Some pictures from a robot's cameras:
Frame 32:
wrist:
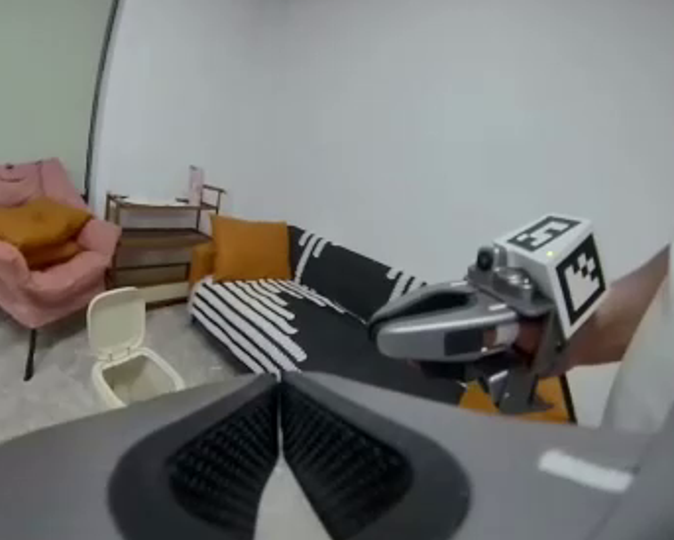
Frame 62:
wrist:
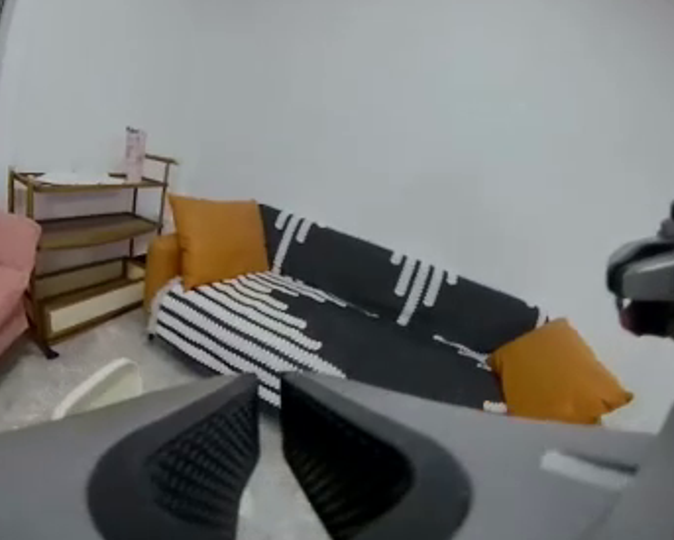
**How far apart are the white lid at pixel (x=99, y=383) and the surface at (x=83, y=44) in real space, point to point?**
139.7 cm.

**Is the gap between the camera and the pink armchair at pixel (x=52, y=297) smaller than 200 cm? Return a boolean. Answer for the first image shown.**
True

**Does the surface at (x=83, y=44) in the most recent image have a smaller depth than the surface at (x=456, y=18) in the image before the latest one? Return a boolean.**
True

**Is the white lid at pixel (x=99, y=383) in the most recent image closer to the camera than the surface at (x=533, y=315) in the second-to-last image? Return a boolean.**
False

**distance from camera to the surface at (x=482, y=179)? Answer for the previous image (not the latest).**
127.7 cm.

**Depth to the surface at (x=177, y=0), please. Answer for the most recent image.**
103.1 cm.

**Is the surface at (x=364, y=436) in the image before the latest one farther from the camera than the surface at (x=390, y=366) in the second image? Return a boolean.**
False

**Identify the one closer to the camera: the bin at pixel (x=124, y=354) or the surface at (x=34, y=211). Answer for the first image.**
The bin at pixel (x=124, y=354).

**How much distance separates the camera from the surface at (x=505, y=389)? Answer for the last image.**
102.3 cm.

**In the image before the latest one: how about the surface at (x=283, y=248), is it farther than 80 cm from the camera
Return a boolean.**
True

